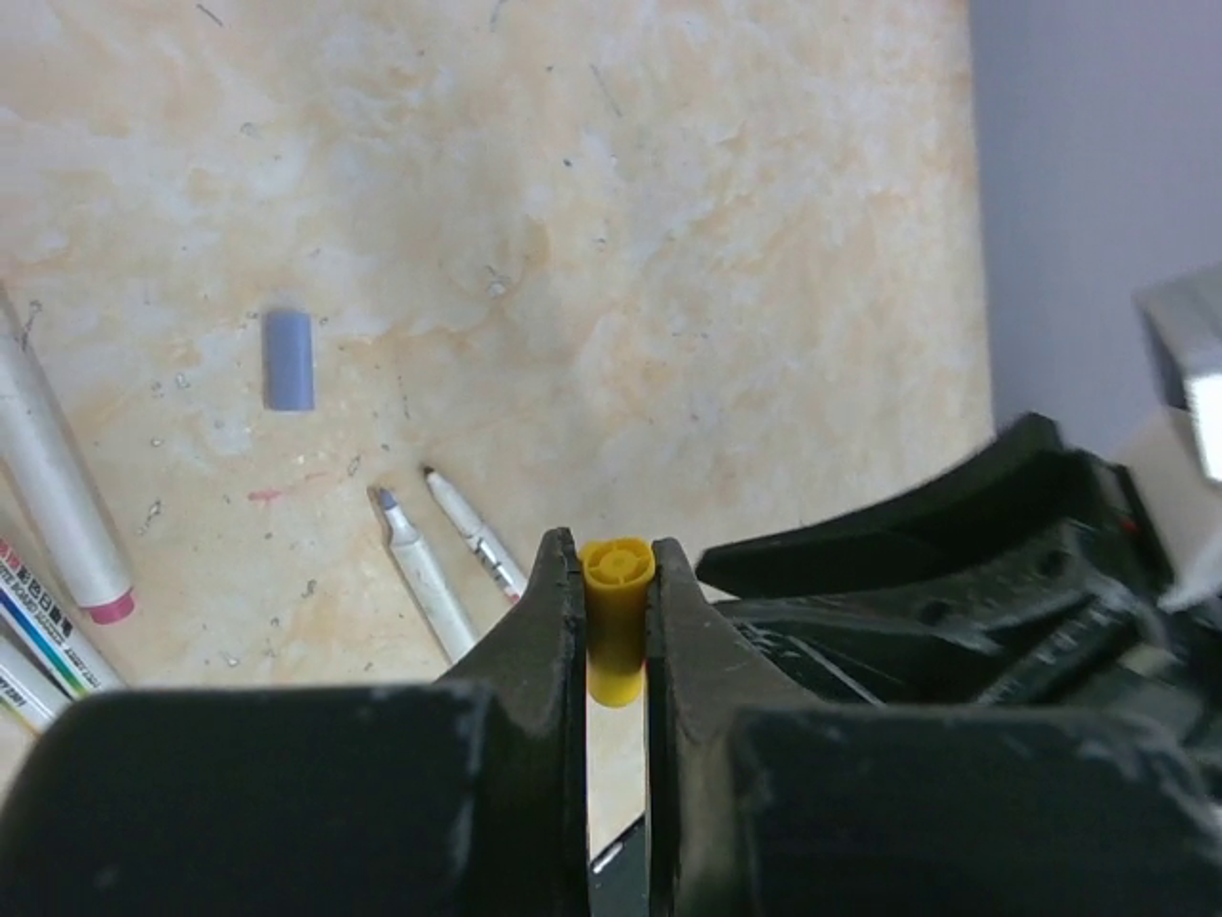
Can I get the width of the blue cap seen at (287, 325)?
15 mm
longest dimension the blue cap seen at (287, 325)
31 mm
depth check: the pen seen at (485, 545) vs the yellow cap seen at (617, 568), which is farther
the pen
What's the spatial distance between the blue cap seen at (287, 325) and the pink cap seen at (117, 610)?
93 mm
